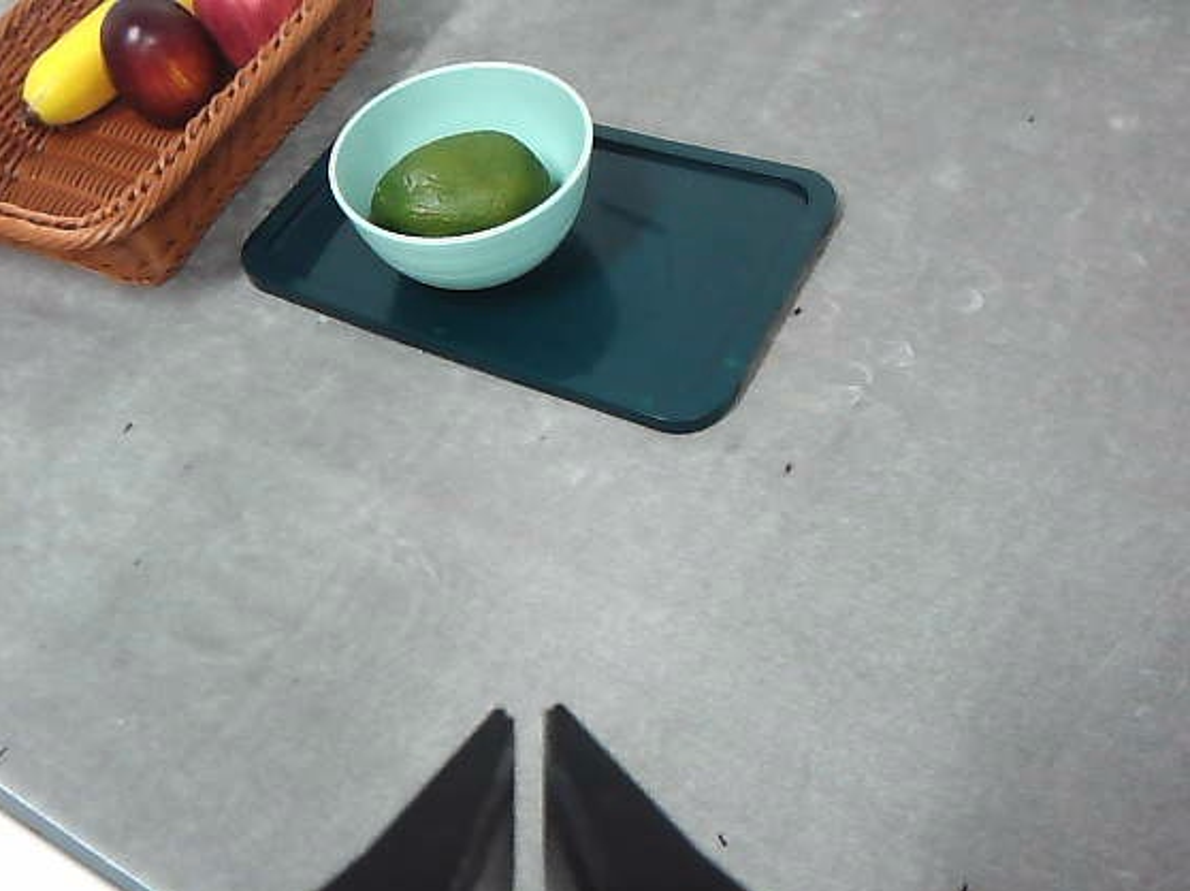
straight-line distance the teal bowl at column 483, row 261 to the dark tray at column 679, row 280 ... 94 mm
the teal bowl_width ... 115 mm
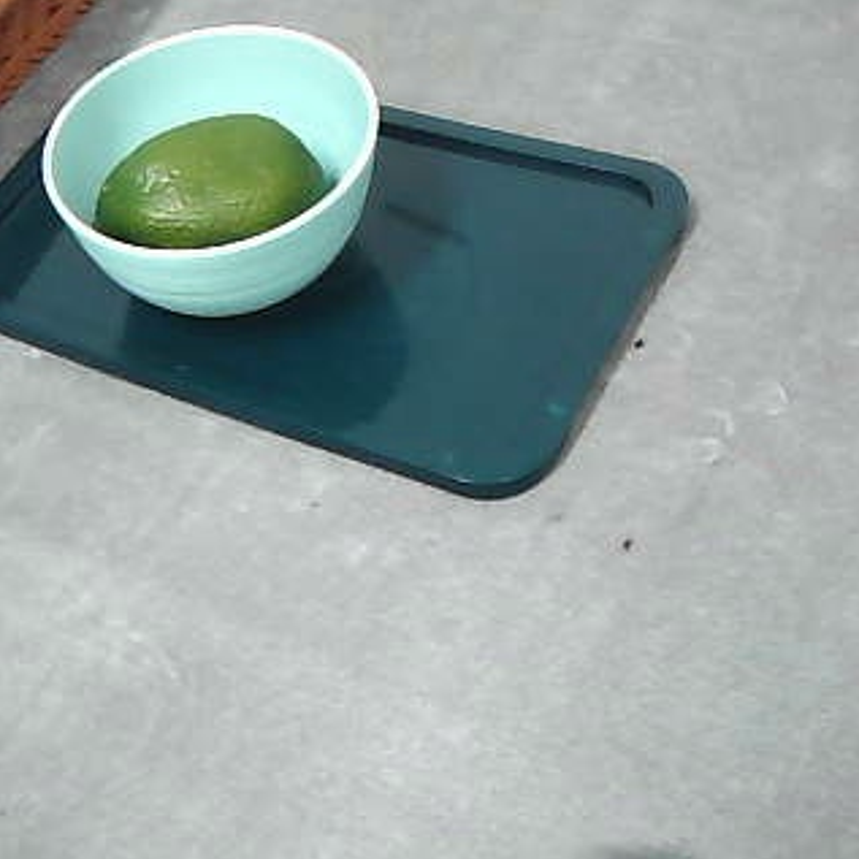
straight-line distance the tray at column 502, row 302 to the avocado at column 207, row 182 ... 114 mm
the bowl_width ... 116 mm
